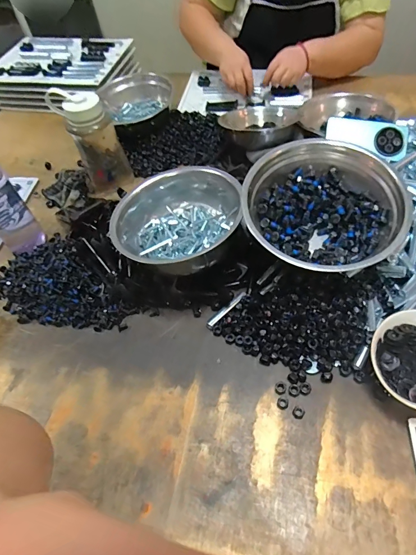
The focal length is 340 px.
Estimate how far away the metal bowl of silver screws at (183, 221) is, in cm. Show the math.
Edge pixels: (110, 219), (242, 219)
Real size ≈ 22.1 cm
Size in pixels = 242 - 110 = 132 px
Depth = focal length × real size / size in pixels = 340 × 22.1 / 132 = 56.9 cm
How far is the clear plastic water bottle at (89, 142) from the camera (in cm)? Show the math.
Edge pixels: (55, 88), (112, 194)
Real size ≈ 24.6 cm
Size in pixels = √((112 - 55)² + (194 - 88)²) = 120 px
Depth = focal length × real size / size in pixels = 340 × 24.6 / 120 = 69.7 cm
